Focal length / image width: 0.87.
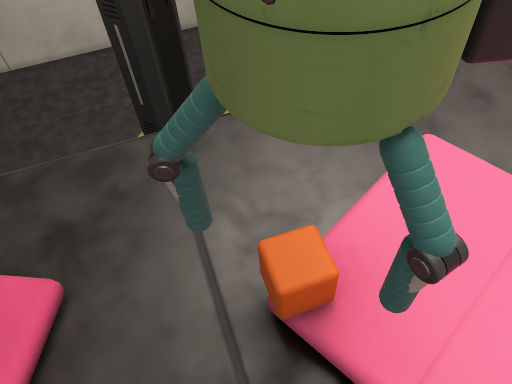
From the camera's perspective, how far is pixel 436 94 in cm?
12.7

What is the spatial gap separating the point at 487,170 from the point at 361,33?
0.277m

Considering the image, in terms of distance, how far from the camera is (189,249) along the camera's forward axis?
328 millimetres

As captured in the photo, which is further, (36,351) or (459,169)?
(459,169)

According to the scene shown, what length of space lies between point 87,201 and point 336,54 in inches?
11.93

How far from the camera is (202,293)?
306 mm

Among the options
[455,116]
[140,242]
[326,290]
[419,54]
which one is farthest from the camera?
[455,116]

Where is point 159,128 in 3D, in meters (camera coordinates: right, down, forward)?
(-0.232, -0.152, 1.069)

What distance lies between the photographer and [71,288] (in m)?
0.314

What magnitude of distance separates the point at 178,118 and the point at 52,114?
1.744 meters

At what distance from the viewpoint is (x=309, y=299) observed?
0.258 metres

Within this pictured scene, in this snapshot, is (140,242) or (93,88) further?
(93,88)

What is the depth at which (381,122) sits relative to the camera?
123mm

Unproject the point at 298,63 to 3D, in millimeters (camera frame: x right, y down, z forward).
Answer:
(10, -31, 108)

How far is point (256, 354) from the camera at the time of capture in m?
0.279

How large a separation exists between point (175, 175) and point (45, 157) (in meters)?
1.568

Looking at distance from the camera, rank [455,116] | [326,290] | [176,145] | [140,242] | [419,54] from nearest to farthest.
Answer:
[419,54], [176,145], [326,290], [140,242], [455,116]

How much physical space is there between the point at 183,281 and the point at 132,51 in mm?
713

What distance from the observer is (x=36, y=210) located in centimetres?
35.8

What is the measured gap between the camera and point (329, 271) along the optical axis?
247mm

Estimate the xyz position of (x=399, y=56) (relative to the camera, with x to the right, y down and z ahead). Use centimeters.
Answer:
(3.4, -3.2, 10.6)

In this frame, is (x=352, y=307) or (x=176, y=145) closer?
(x=176, y=145)

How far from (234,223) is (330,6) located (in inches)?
10.05
